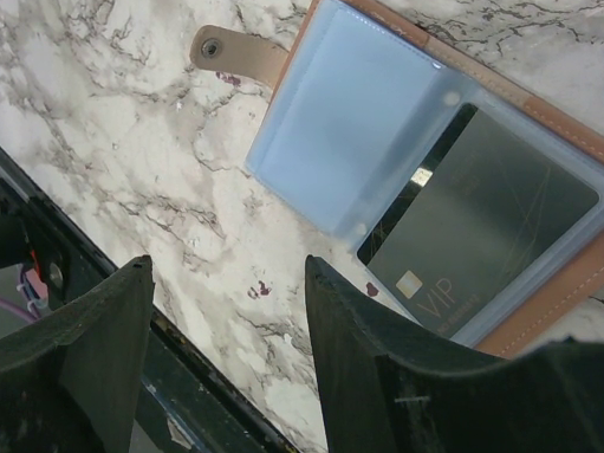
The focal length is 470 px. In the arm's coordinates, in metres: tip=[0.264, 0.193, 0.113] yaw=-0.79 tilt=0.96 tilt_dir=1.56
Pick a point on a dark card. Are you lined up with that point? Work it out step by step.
Dark card: at (485, 238)
Going straight down, the gripper lands at: (371, 213)
Error right in the image ~ 0.050 m
Error up in the image ~ 0.000 m
Image right, in the arm's axes = (cos(yaw), sin(yaw)) = (cos(-0.79), sin(-0.79)) = (0.704, -0.710)
Image up, in the arm's axes = (-sin(yaw), cos(yaw)) = (0.710, 0.704)
Move = error right * image right + error up * image up = 0.050 * (0.704, -0.710) + 0.000 * (0.710, 0.704) = (0.035, -0.035) m
New position = tip + move = (0.264, 0.193) + (0.035, -0.035) = (0.299, 0.158) m
Length of the move = sqrt(0.035**2 + (-0.035)**2) = 0.049 m
Lined up (within 0.02 m)? 0.049 >= 0.02, so no
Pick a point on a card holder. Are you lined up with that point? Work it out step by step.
Card holder: at (361, 120)
Going straight down, the gripper lands at: (371, 213)
Error right in the image ~ -0.007 m
Error up in the image ~ 0.040 m
Image right, in the arm's axes = (cos(yaw), sin(yaw)) = (cos(-0.79), sin(-0.79)) = (0.704, -0.710)
Image up, in the arm's axes = (-sin(yaw), cos(yaw)) = (0.710, 0.704)
Move = error right * image right + error up * image up = -0.007 * (0.704, -0.710) + 0.040 * (0.710, 0.704) = (0.023, 0.033) m
New position = tip + move = (0.264, 0.193) + (0.023, 0.033) = (0.287, 0.226) m
Length of the move = sqrt(0.023**2 + 0.033**2) = 0.040 m
Lined up (within 0.02 m)? 0.040 >= 0.02, so no
